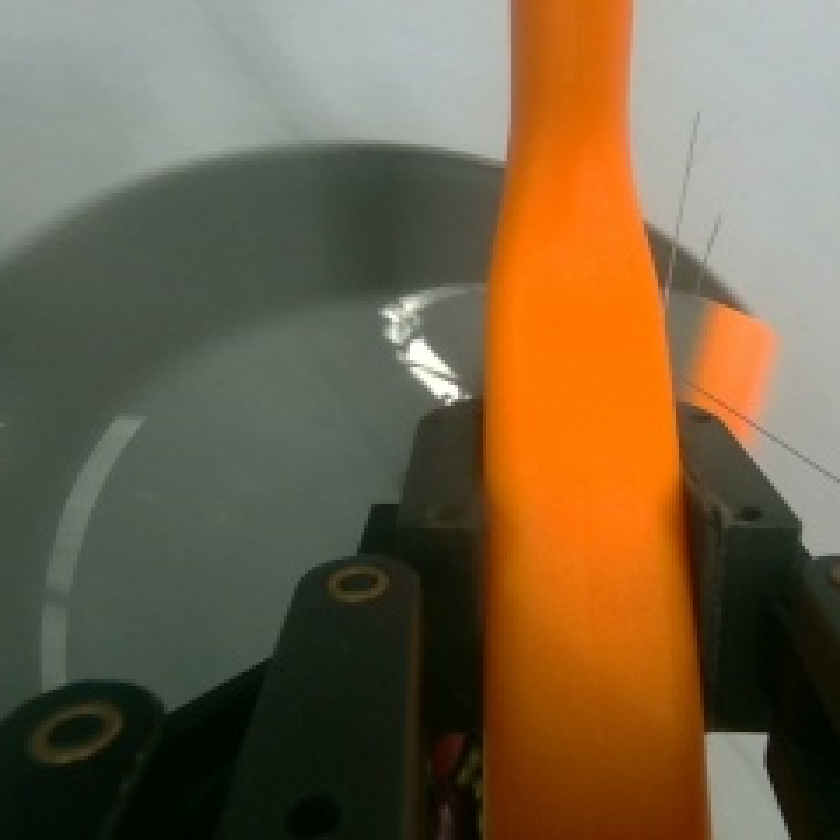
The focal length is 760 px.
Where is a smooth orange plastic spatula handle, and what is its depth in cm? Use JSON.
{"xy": [593, 649], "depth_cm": 7.6}
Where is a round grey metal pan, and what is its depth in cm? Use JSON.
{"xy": [124, 432], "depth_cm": 17.6}
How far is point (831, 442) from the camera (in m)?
0.17
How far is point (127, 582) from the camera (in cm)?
16.2
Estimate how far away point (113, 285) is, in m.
0.16
